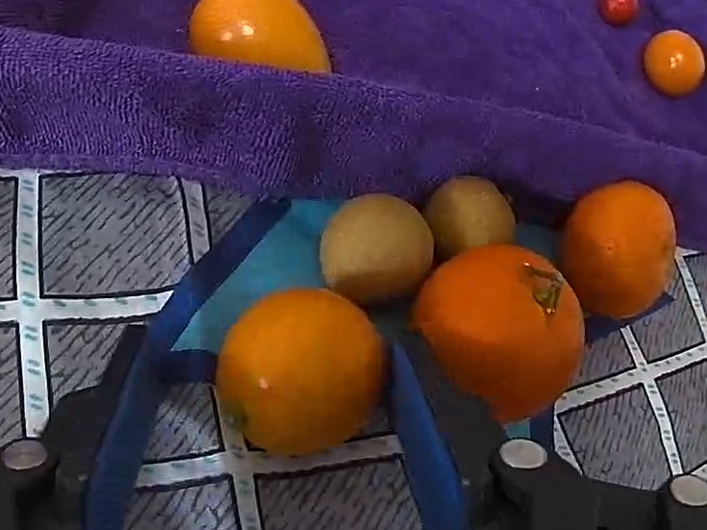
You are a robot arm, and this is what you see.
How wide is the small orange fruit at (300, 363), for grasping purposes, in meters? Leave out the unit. 0.033
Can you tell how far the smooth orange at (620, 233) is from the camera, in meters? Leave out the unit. 0.139
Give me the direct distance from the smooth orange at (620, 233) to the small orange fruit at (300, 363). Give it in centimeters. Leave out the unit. 9.7
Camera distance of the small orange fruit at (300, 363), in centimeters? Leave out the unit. 10.6
